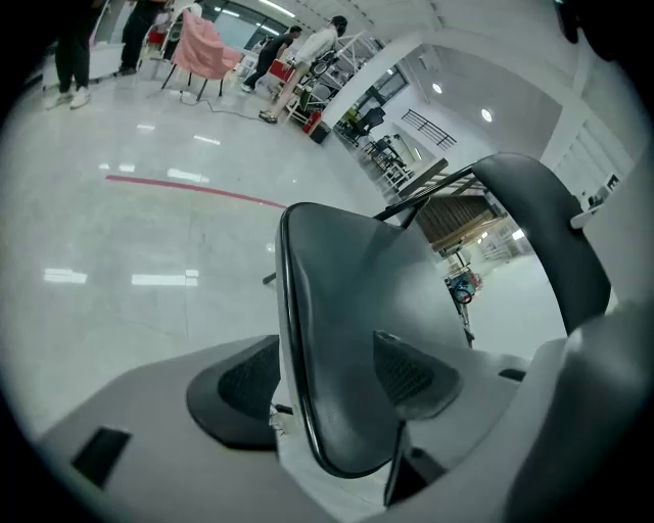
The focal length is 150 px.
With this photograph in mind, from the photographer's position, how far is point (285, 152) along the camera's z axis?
1273 mm

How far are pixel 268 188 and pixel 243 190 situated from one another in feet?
0.57

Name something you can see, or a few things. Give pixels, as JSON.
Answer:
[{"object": "seat", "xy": [347, 346]}]

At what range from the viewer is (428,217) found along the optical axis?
3.10 m

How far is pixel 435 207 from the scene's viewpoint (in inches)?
130.46

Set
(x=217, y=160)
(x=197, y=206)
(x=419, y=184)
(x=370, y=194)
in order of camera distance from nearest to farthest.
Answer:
(x=197, y=206) < (x=217, y=160) < (x=370, y=194) < (x=419, y=184)

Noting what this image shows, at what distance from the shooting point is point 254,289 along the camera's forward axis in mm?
511

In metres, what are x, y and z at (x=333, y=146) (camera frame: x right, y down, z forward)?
(0.070, -1.800, 2.115)

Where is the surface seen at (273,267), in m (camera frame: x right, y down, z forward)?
(-0.228, 0.027, 0.609)

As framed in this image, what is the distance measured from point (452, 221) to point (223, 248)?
177.06 inches

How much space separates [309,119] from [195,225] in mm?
2811

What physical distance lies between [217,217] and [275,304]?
428 mm

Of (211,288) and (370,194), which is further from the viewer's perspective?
(370,194)

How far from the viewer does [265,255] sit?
610 millimetres

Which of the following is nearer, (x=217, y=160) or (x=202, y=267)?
(x=202, y=267)

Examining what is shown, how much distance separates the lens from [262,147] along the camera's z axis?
1.05m

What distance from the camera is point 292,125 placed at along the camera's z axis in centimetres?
204.7

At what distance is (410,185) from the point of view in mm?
2997
